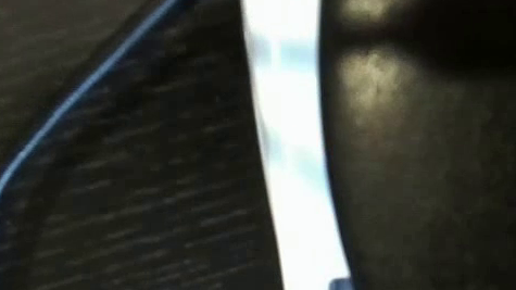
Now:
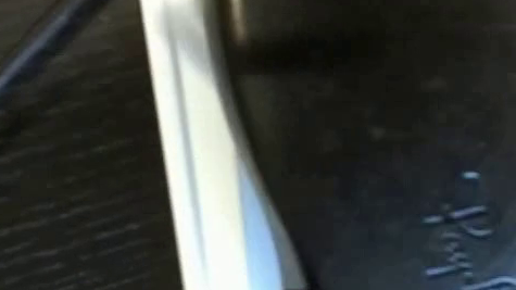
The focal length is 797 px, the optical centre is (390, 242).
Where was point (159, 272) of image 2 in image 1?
[263, 260]
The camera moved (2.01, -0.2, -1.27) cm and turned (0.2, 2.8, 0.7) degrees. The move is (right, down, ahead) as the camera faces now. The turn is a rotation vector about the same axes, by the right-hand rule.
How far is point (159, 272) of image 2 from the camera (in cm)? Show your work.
Same point in image 1: (263, 260)
Lens distortion: small
Without the rotation = (263, 260) rotated by (-0.2, -2.8, -0.7) degrees = (223, 265)
Parallax in x = 223 - 159 = 64 px
Pixels from centre = 223 - 390 = -167 px
Depth = (focal length × move right - pixels from centre × move ahead) / parallax = (797 × 2.01 - (-167) × (-1.27)) / 64 = (1601.97 - 212.09) / 64 = 1389.88 / 64 = 21.7 cm
